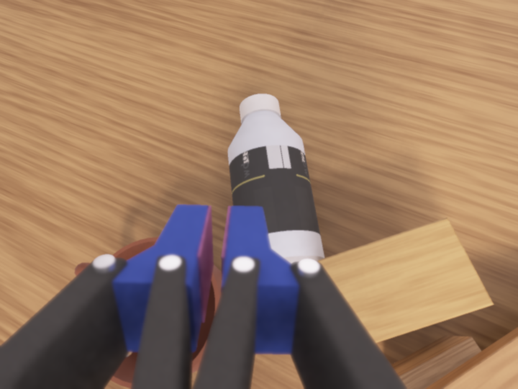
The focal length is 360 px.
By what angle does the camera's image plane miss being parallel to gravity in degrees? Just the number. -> 68
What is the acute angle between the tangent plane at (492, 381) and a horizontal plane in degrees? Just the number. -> 17
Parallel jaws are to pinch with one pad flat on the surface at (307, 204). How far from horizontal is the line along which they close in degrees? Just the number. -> 34
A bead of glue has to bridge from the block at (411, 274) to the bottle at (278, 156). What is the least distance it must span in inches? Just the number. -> 0.2
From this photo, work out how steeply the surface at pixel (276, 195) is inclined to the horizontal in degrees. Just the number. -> 10
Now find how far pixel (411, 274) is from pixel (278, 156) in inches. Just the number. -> 4.0
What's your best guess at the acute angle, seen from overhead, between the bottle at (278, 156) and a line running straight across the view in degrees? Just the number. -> 83
